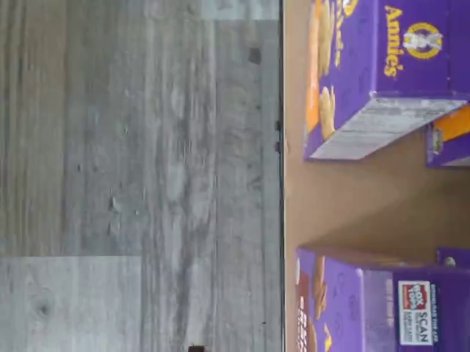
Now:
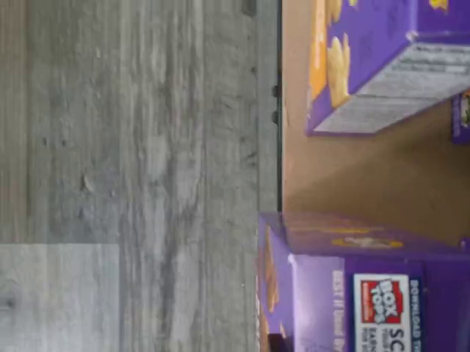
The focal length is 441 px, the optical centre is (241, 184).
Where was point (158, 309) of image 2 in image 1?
[174, 314]
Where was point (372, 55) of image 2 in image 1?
[350, 103]
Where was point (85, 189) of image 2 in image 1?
[113, 209]
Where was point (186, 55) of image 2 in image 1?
[201, 95]
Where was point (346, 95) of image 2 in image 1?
[333, 130]
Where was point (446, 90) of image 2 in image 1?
[406, 127]
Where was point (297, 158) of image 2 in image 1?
[296, 181]
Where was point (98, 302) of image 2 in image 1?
[122, 308]
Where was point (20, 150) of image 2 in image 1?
[58, 175]
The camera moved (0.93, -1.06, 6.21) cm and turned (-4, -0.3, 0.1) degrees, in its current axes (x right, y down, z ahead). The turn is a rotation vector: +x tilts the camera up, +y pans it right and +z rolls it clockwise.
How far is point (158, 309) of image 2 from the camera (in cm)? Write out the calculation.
Same point in image 1: (174, 314)
Lens distortion: small
With the camera's turn undone = (174, 314) rotated by (4, 0.3, -0.1) degrees = (178, 281)
Shift in y = 281 - 309 = -28 px
Pixels from centre = 281 - 184 = 97 px
Depth = (focal length · move down - pixels from centre · move ahead) / shift = (441 · (-1.06) - 97 · 6.21) / (-28) = (-467.46 - 602.37) / (-28) = -1069.83 / (-28) = 38.2 cm
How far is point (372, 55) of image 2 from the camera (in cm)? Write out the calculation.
Same point in image 1: (350, 103)
Lens distortion: small
With the camera's turn undone = (350, 103) rotated by (4, 0.3, -0.1) degrees = (354, 70)
Shift in x = 354 - 372 = -18 px
Pixels from centre = 354 - 241 = 113 px
Depth = (focal length · move right - pixels from centre · move ahead) / shift = (441 · 0.93 - 113 · 6.21) / (-18) = (410.13 - 701.73) / (-18) = -291.6 / (-18) = 16.2 cm
